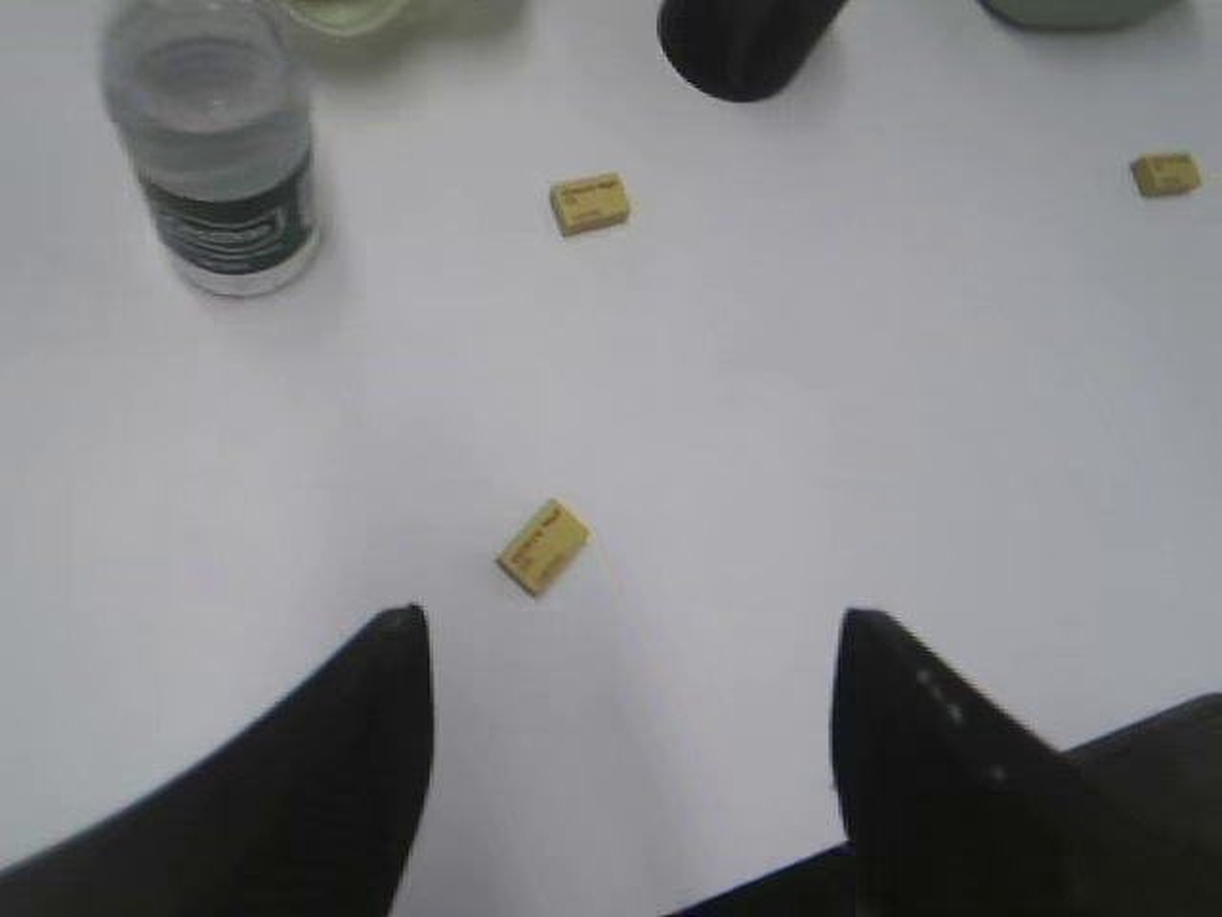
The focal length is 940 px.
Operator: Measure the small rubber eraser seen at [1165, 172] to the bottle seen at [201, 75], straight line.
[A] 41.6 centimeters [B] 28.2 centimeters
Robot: [A]
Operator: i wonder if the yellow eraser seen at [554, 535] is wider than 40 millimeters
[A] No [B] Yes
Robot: [A]
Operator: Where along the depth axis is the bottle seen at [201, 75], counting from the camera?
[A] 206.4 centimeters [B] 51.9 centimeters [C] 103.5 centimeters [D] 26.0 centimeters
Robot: [D]
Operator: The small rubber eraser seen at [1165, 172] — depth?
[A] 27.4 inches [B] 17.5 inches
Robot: [B]
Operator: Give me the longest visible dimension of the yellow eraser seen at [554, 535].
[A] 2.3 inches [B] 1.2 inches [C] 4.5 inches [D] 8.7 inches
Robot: [B]
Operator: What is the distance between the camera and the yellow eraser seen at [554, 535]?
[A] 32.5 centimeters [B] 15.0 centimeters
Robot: [A]
